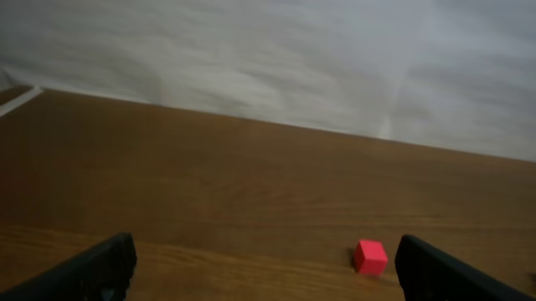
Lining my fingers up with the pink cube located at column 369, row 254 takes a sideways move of 11 cm right.
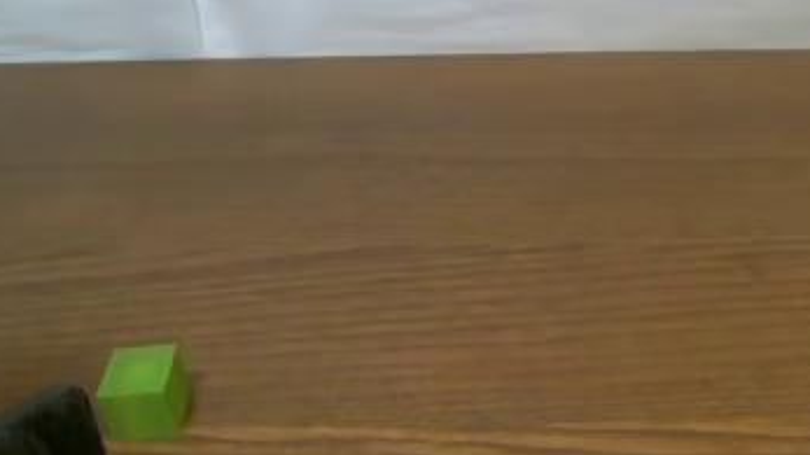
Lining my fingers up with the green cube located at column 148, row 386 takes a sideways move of 13 cm left.
